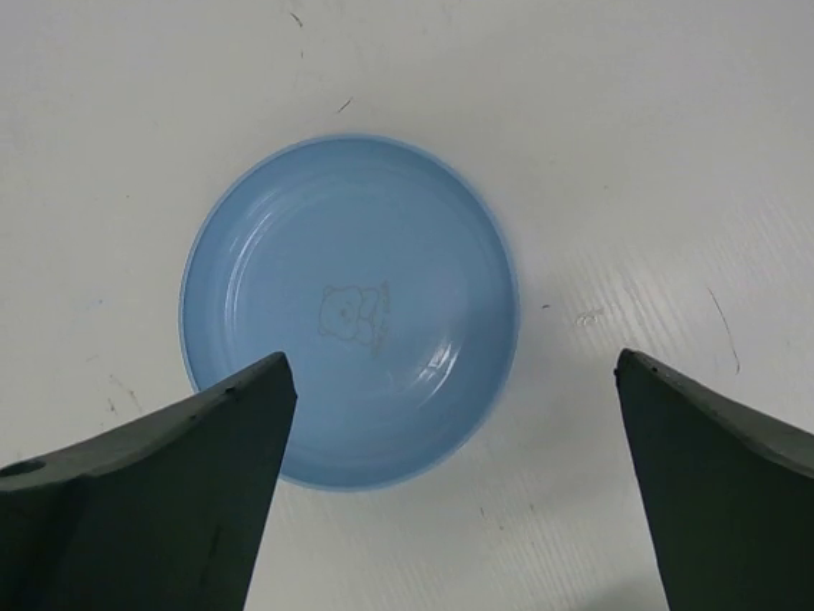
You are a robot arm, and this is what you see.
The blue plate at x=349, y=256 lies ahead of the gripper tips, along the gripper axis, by 14.8 cm.
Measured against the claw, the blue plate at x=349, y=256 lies left.
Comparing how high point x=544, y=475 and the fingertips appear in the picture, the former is lower.
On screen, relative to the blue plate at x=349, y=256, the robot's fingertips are lower.
